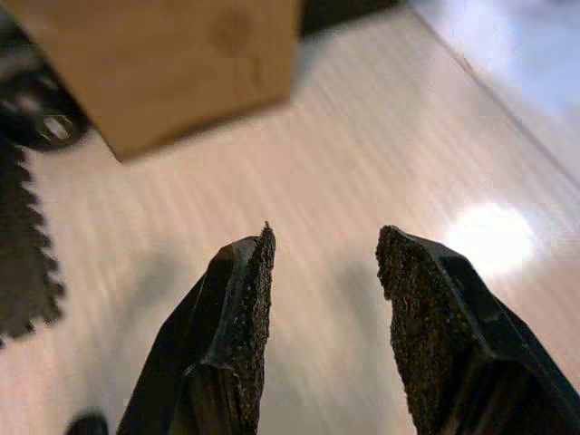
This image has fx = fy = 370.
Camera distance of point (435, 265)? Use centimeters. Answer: 7.6cm
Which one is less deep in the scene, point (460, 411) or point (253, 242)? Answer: point (460, 411)
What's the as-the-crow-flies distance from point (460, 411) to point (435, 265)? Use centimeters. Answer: 2.7cm
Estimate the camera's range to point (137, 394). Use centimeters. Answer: 6.0cm
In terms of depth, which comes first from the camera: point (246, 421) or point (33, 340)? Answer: point (246, 421)
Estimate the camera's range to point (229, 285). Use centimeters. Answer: 7.4cm
